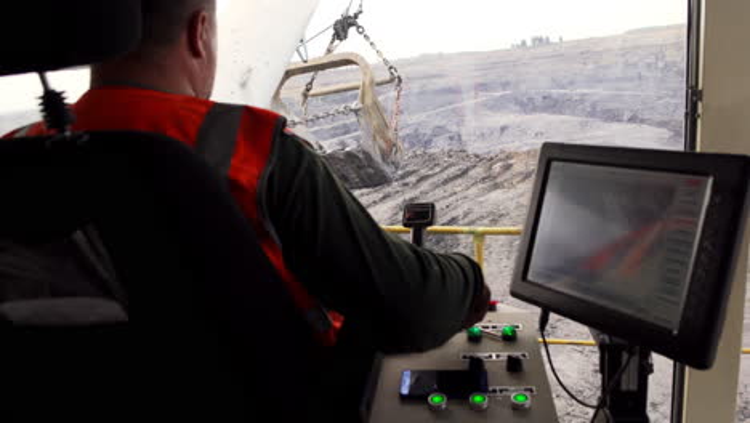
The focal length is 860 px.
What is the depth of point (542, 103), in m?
3.942
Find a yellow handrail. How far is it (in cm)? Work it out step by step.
Location: (463, 231)
Opposite edges: (383, 228), (520, 234)
Span in the image = sqrt((520 - 383)^2 + (234 - 228)^2) = 137 px
Real span ≈ 50.0 cm
Depth = focal length * real span / span in the image = 860 * 50.0 / 137 = 313.9 cm
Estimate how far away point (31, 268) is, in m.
1.529
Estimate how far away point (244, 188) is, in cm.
169.3
